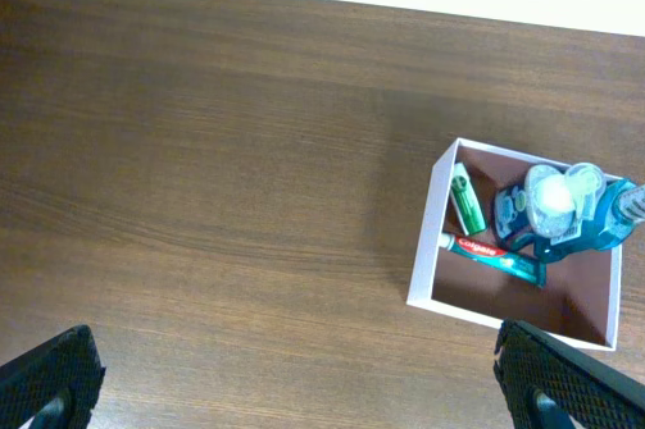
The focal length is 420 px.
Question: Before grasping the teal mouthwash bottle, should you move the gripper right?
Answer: Yes.

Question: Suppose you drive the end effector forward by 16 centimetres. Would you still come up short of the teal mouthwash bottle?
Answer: Yes.

